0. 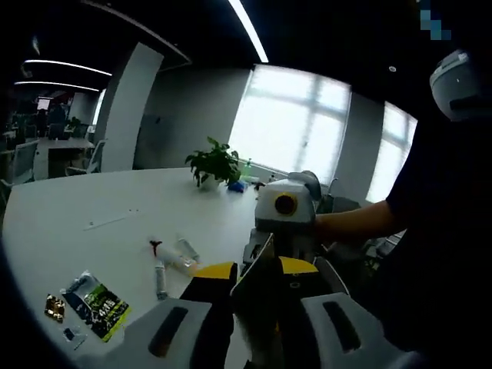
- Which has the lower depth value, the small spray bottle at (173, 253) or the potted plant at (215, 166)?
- the small spray bottle
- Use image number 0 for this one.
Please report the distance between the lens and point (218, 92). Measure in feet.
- 8.6 feet
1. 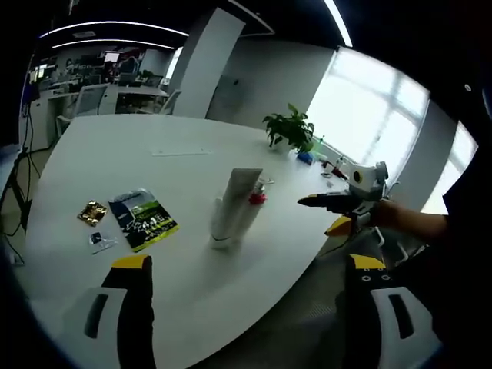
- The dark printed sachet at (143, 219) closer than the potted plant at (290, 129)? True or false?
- true
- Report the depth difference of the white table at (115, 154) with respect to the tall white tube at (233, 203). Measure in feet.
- 0.5 feet
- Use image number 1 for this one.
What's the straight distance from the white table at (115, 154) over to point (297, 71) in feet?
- 10.0 feet
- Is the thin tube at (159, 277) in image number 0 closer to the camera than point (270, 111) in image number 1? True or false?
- true
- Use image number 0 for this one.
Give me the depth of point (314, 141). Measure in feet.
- 7.6 feet
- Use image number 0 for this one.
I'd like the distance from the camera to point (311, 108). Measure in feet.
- 7.4 feet
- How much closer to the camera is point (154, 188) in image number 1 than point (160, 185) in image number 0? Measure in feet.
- 1.9 feet
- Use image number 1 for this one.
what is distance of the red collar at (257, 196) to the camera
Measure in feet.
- 1.0 feet
